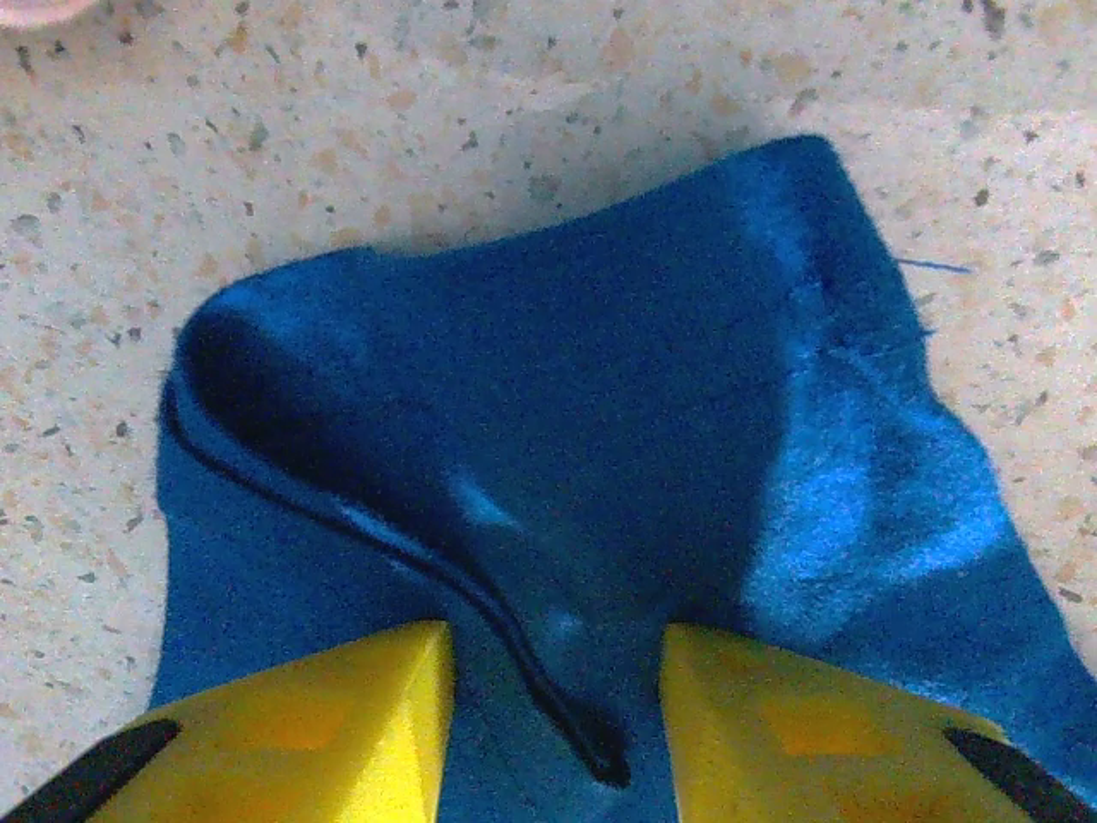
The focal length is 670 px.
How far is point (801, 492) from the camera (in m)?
0.081
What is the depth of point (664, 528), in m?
0.084
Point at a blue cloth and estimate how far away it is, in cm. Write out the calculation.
Pixel: (638, 415)
Edge pixels: (162, 507), (989, 467)
Size in pixels = √((989 - 162)² + (507 - 467)²) = 828 px
True size ≈ 10.5 cm
Depth = focal length · true size / size in pixels = 670 · 10.5 / 828 = 8.5 cm
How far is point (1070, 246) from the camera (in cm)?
7.0
